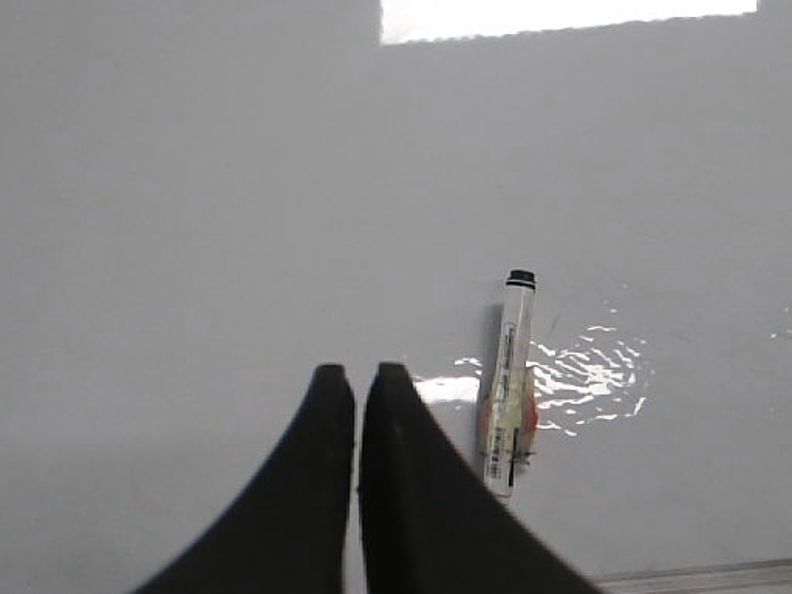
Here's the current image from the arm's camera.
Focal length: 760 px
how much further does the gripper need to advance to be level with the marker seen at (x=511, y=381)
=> 0.232 m
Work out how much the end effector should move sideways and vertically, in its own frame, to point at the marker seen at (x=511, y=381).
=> 0.080 m right; 0.148 m down
